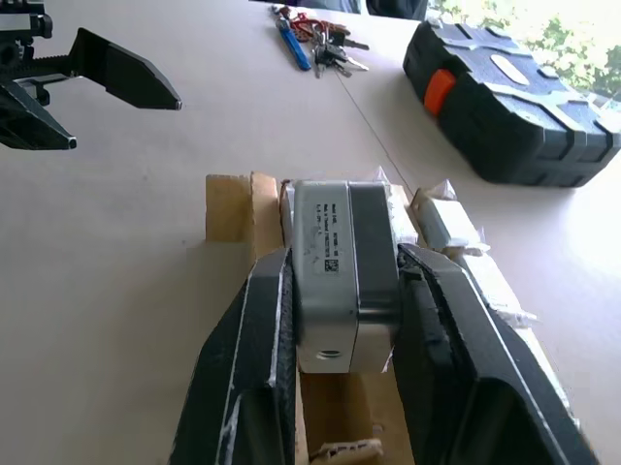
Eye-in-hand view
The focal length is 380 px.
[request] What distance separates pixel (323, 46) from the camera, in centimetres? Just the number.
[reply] 44
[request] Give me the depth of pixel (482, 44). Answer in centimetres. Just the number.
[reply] 42
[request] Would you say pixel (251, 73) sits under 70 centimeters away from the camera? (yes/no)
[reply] yes
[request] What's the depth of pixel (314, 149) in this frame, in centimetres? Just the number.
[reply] 33
